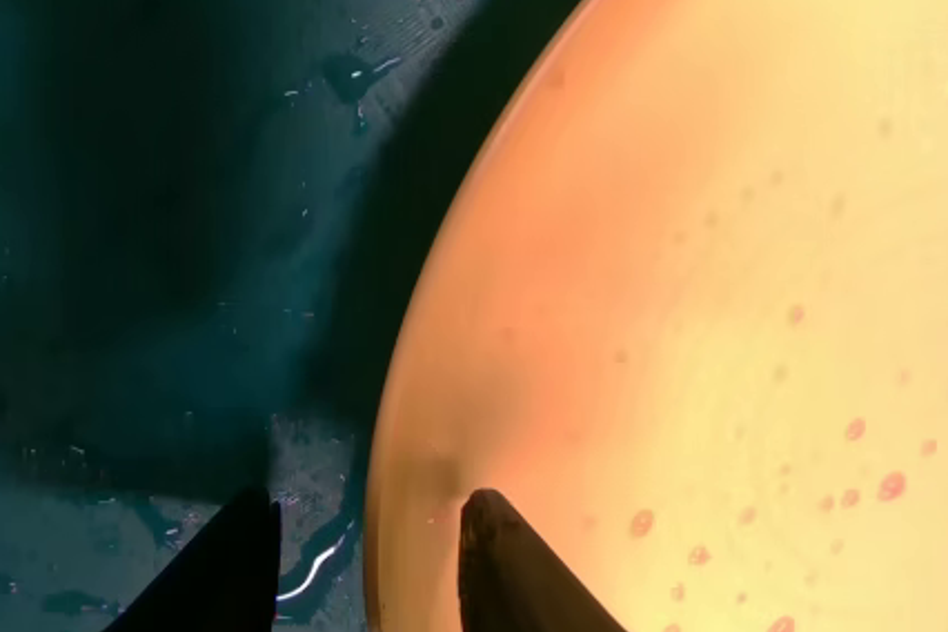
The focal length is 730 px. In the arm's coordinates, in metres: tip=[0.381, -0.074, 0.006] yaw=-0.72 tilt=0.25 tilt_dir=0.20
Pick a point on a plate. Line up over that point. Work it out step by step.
Plate: pixel (768, 310)
Where the gripper would land: (356, 489)
Error right in the picture ≈ 0.059 m
Error up in the picture ≈ 0.025 m
Picture right, in the arm's axes = (cos(yaw), sin(yaw)) = (cos(-0.72), sin(-0.72)) = (0.752, -0.659)
Picture up, in the arm's axes = (-sin(yaw), cos(yaw)) = (0.659, 0.752)
Move = error right * picture right + error up * picture up = 0.059 * (0.752, -0.659) + 0.025 * (0.659, 0.752) = (0.061, -0.020) m
New position = tip + move = (0.381, -0.074) + (0.061, -0.020) = (0.442, -0.094) m
Distance to move = sqrt(0.061^2 + (-0.020)^2) = 0.064 m
Lined up to begin with (within 0.02 m)? 0.064 >= 0.02, so no
